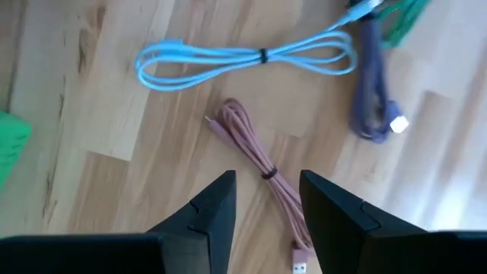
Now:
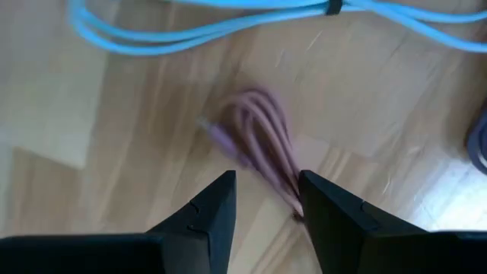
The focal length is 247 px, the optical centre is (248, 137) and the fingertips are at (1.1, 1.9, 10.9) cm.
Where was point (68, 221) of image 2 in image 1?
[116, 200]
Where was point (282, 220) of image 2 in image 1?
[256, 185]
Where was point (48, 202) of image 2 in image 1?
[104, 187]
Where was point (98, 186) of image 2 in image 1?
[139, 172]
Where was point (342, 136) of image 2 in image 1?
[282, 125]
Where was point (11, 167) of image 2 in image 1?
[83, 164]
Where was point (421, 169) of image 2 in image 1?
[332, 141]
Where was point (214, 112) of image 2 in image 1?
[212, 114]
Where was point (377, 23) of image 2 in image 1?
[287, 65]
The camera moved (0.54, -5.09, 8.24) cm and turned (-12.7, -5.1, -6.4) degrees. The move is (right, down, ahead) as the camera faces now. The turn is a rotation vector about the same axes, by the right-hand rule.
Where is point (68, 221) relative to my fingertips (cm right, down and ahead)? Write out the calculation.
In image 1: (116, 200)
Lens distortion: small
Without the rotation = (116, 200) rotated by (12.7, 5.1, 6.4) degrees = (143, 130)
Disparity in y = 130 - 221 = -91 px
Pixels from centre = 130 - 137 = -7 px
Depth = (focal length · move down - pixels from centre · move ahead) / disparity = (247 · (-5.09) - (-7) · 8.24) / (-91) = (-1257.23 - (-57.68)) / (-91) = -1199.55 / (-91) = 13.2 cm
Right of the camera ≈ -9.8 cm
Down from the camera ≈ 4.5 cm
Offset = (right, down, depth) - fingertips = (-9.8, 4.5, 13.2) - (1.1, 1.9, 10.9) = (-10.9, 2.6, 2.3) cm
Would the fingertips close on that exact spot? no
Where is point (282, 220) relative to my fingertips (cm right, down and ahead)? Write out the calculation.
In image 1: (256, 185)
Lens distortion: small
Without the rotation = (256, 185) rotated by (12.7, 5.1, 6.4) degrees = (276, 132)
Disparity in y = 132 - 220 = -88 px
Pixels from centre = 132 - 137 = -5 px
Depth = (focal length · move down - pixels from centre · move ahead) / disparity = (247 · (-5.09) - (-5) · 8.24) / (-88) = (-1257.23 - (-41.2)) / (-88) = -1216.03 / (-88) = 13.8 cm
Right of the camera = (x - centre x) · depth / focal length = (282 - 248) · 13.8 / 247 = 1.9 cm
Down from the camera = (y - centre y) · depth / focal length = (220 - 137) · 13.8 / 247 = 4.6 cm
Offset = (right, down, depth) - fingertips = (1.9, 4.6, 13.8) - (1.1, 1.9, 10.9) = (0.8, 2.7, 2.9) cm
Would the fingertips close on that exact spot? no
